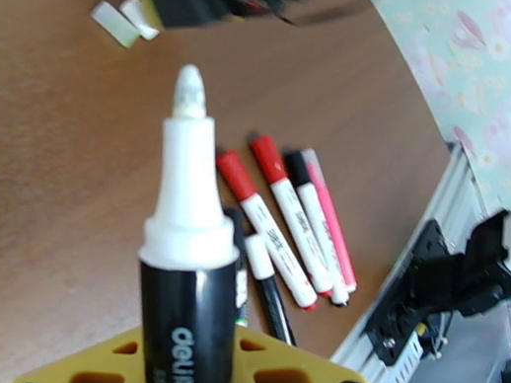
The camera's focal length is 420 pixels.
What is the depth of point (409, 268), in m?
0.387
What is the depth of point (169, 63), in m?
0.316
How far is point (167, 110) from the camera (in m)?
0.301
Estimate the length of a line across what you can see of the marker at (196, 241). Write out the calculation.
True size ≈ 1.3 cm
Opposite edges: (145, 241), (233, 241)
Size in the image = 233 − 145 = 88 px
